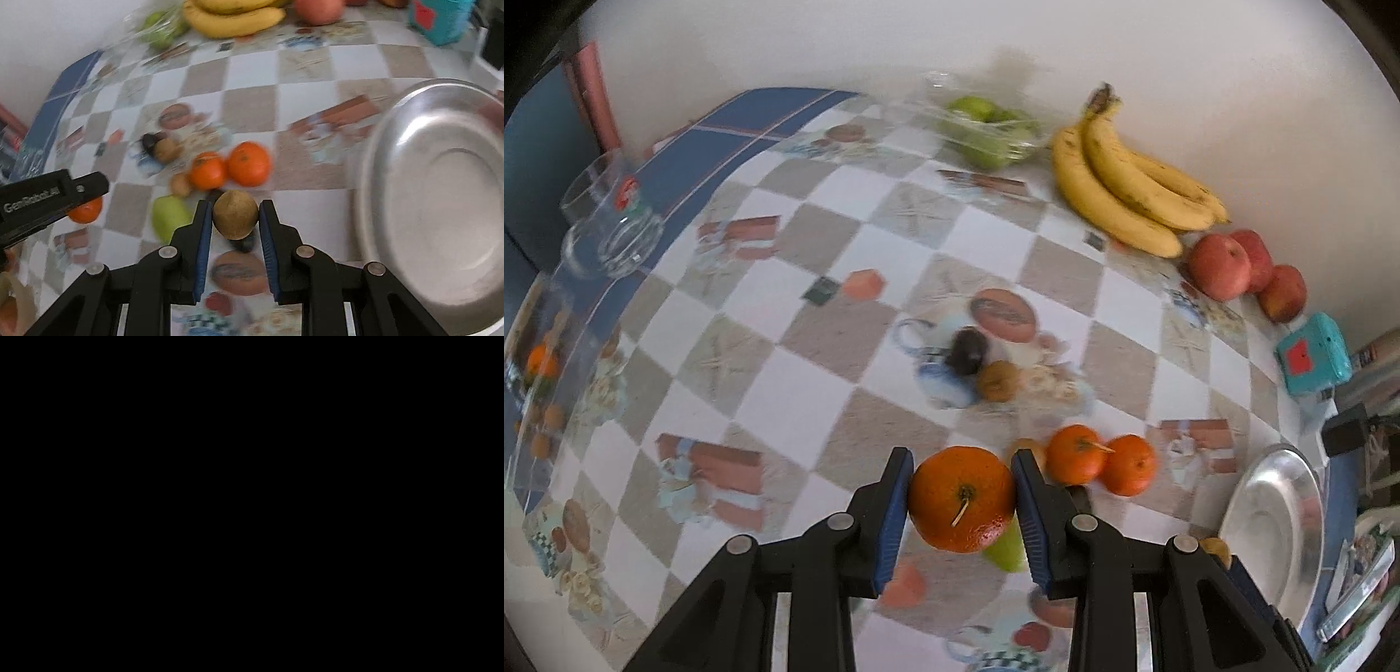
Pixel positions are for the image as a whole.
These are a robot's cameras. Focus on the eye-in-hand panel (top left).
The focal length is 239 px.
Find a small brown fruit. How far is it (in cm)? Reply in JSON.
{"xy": [236, 219], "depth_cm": 11.8}
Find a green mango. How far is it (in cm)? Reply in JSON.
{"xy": [170, 217], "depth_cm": 18.9}
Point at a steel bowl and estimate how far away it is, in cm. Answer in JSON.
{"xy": [409, 151], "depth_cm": 17.3}
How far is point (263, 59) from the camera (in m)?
0.288
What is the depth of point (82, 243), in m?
0.250
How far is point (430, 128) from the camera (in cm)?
17.1
